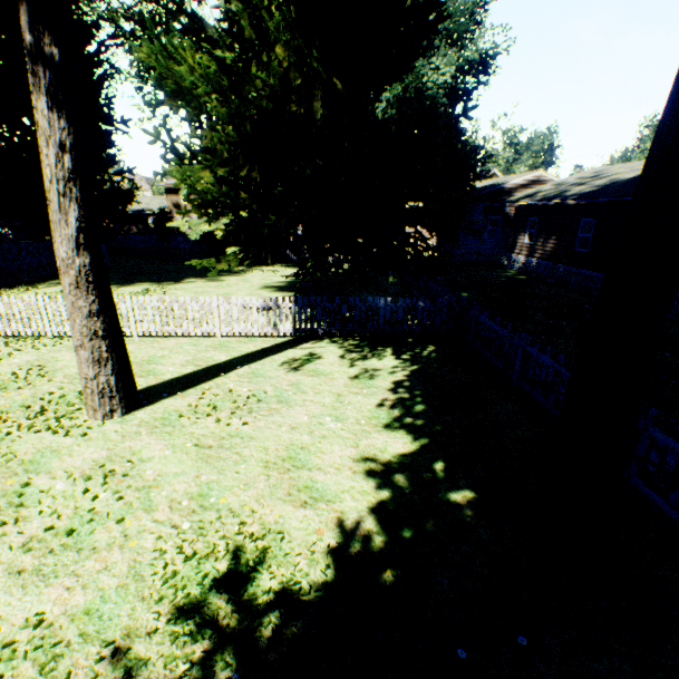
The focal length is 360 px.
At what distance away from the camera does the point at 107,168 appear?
84.5 feet

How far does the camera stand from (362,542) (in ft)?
14.0

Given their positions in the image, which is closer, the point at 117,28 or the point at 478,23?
the point at 117,28

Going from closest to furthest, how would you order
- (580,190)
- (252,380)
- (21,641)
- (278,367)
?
(21,641) < (252,380) < (278,367) < (580,190)

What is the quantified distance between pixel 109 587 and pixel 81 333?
412cm

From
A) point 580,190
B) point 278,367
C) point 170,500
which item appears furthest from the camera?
point 580,190

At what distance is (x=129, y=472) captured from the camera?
5299mm

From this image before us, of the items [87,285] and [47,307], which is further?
[47,307]

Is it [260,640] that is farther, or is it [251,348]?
[251,348]

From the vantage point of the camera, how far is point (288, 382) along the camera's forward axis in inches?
322

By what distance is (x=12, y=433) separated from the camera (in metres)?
6.14

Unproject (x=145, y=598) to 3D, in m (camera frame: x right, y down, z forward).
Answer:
(-1.96, 2.61, 3.59)

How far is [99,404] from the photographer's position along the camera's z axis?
647 centimetres

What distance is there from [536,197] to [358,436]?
21.3 meters

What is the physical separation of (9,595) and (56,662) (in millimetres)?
1045

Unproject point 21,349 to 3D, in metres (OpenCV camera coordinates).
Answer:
(-8.72, 0.29, 9.67)

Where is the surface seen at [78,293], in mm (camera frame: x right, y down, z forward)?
(-4344, -752, 5872)

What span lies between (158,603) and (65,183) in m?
5.85

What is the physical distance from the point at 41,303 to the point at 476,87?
145ft

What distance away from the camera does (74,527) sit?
435 cm

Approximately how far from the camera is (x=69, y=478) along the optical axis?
5.15 m

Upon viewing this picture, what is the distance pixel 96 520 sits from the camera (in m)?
4.47

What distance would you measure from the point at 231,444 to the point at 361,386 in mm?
3217
